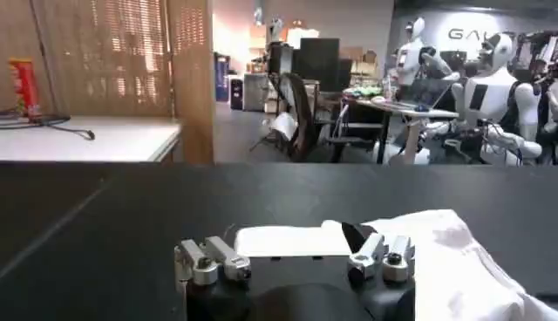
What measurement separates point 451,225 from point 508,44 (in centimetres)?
204.4

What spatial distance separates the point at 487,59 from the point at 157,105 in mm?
2055

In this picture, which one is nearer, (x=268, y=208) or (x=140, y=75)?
(x=268, y=208)

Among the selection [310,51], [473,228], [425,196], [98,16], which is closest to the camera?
[473,228]

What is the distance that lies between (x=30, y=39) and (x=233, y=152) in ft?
8.180

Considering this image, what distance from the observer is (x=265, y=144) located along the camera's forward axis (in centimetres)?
399.0

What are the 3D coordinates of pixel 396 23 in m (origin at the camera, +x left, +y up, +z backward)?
(-2.389, 2.734, -5.730)

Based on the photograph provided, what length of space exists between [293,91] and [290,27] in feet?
15.735

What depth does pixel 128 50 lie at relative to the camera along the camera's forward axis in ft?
4.157

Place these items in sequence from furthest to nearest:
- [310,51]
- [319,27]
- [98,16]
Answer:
[319,27]
[310,51]
[98,16]

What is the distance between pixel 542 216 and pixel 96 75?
156.3 cm

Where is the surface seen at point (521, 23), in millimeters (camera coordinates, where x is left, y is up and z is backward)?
(-4389, 2445, -5139)

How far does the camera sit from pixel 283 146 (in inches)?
152.93

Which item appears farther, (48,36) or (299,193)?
(48,36)

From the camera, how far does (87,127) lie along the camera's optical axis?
104.7cm

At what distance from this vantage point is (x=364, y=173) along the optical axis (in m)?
0.653

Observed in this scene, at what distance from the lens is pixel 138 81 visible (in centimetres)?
130.3

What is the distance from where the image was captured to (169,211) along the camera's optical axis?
0.467m

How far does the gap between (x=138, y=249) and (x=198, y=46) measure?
89.7 cm

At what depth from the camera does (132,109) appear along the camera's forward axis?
4.348 feet

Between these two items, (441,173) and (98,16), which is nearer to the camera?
(441,173)

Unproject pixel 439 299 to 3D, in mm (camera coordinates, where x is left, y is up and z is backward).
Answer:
(-151, -130, -266)

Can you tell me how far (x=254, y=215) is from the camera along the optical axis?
18.12 inches
